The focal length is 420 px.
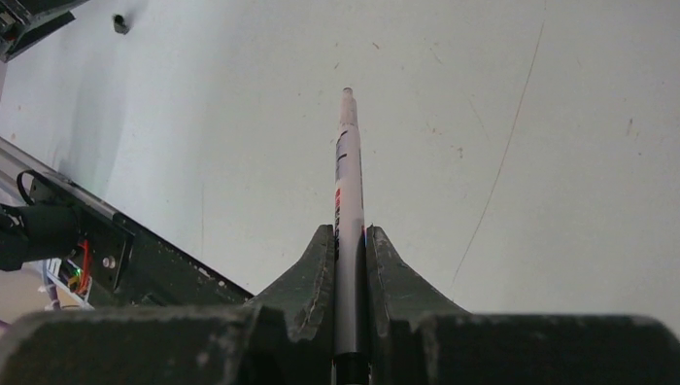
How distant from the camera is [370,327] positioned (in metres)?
0.099

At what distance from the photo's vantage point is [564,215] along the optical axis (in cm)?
26.9

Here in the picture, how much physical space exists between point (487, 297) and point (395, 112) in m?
0.153

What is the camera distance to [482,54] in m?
0.292

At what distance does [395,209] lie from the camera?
32.5 cm

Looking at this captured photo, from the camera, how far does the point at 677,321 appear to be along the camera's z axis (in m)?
0.241

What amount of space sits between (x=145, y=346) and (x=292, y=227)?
0.339m

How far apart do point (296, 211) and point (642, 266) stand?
0.256m

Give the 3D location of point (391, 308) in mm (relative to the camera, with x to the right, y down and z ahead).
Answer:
(10, 21, 76)

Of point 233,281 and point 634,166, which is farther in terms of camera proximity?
point 233,281

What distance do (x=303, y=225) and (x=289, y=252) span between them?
0.094ft

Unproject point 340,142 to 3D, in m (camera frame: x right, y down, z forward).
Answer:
(0.000, -0.020, 0.163)

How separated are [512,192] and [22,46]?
0.462 m

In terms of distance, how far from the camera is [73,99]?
1.724ft

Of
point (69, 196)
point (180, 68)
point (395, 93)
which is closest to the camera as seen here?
point (395, 93)

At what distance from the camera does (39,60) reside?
1.842 ft

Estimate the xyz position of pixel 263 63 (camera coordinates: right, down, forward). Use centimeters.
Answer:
(-7.0, -11.9, 38.5)

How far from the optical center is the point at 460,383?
31 mm

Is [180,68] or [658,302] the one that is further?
[180,68]

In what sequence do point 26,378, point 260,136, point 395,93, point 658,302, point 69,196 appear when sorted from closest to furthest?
point 26,378, point 658,302, point 395,93, point 260,136, point 69,196

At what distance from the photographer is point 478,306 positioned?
0.297 metres

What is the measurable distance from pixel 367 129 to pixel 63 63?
0.438m

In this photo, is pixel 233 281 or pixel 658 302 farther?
pixel 233 281
